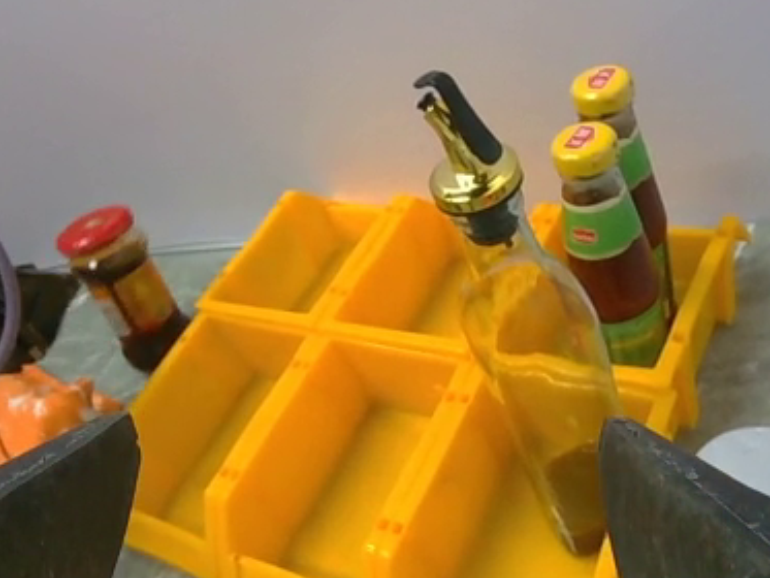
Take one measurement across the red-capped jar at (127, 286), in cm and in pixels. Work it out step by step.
Physical span ~ 5.1 cm
Edge pixels: (100, 304), (156, 269)
Span in pixels = sqrt((156 - 100)**2 + (304 - 269)**2) = 66 px
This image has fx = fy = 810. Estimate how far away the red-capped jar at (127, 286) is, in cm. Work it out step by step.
Depth = focal length * physical span / span in pixels = 810 * 5.1 / 66 = 62.6 cm
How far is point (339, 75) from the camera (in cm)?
62.1
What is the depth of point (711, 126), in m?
0.553
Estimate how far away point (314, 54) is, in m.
0.611
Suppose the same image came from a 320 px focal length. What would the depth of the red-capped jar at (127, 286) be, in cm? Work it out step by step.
Depth = focal length * physical span / span in pixels = 320 * 5.1 / 66 = 24.7 cm
